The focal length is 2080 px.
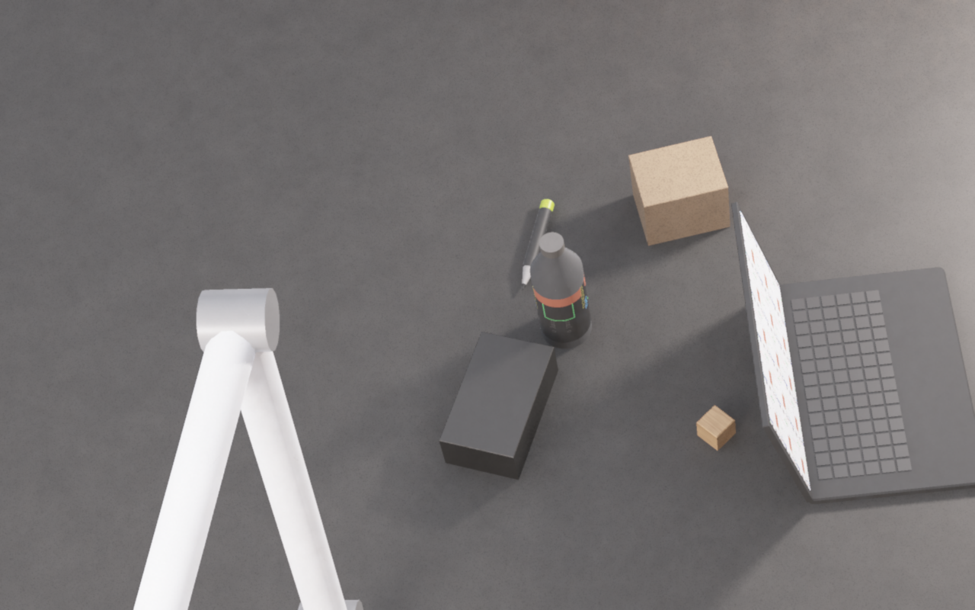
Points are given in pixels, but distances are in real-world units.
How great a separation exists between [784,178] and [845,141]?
10.1 centimetres

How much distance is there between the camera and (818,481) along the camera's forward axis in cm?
251.0

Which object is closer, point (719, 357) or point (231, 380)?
point (231, 380)

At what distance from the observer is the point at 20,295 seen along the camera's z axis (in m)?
2.837

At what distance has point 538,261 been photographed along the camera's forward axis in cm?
256.6

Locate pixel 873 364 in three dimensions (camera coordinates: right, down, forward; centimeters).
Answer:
(48.0, 7.3, 259.0)

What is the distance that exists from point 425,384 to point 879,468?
0.583 meters

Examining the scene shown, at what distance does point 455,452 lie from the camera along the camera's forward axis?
8.434 feet

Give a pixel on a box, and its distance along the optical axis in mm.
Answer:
(499, 405), 2575 mm

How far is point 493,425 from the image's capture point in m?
2.560

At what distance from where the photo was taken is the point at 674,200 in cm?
267.9

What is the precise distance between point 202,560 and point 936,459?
903mm

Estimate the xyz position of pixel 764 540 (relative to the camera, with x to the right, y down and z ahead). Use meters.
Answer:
(0.331, 0.282, 2.488)

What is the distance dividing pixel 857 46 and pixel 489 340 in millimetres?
701

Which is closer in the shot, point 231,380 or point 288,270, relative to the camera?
point 231,380

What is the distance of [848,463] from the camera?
8.261 feet

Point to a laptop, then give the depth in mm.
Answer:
[859, 379], 2580 mm

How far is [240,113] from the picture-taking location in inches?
116.84
